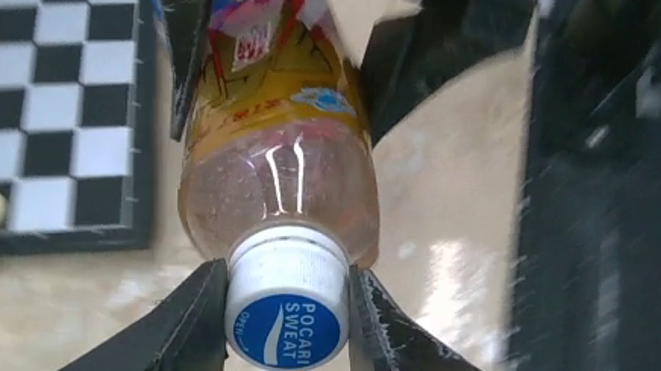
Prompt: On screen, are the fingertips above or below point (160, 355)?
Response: above

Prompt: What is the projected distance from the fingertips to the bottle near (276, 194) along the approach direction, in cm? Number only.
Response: 2.4

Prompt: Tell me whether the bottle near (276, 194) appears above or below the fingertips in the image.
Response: above

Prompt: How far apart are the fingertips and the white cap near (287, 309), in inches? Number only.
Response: 0.7

